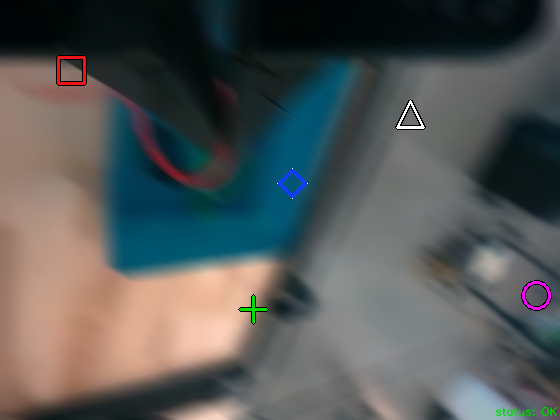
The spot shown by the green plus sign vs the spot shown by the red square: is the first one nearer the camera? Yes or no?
No.

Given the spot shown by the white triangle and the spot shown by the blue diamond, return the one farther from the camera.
The spot shown by the white triangle.

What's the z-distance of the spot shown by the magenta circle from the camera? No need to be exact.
3.8 meters.

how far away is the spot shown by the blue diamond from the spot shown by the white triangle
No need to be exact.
1.7 meters.

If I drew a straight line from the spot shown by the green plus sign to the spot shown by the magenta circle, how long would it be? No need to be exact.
4.1 meters.

